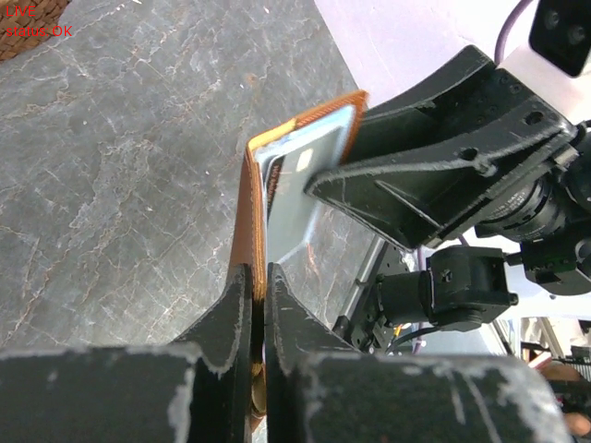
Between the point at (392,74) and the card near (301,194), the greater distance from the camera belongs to the point at (392,74).
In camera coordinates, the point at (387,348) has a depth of 50 cm.
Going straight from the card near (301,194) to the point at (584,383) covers 361 cm.
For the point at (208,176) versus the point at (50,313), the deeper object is the point at (208,176).
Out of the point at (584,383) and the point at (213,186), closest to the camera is the point at (213,186).
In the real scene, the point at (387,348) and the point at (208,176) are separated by 31 cm, point to point.
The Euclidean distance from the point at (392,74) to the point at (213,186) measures 44 cm.
